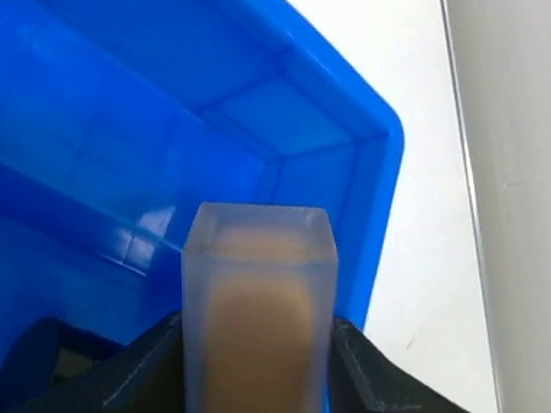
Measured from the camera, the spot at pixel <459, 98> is 46.0 cm away.
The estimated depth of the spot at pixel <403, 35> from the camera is 41.0 cm.
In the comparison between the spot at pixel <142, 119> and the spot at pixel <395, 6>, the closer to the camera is the spot at pixel <142, 119>.
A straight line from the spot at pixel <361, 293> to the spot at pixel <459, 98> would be 29.3 cm long.
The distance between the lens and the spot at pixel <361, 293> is 21.7 cm.
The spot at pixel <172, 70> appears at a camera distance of 24.2 cm.
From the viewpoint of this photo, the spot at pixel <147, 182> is 24.9 cm away.
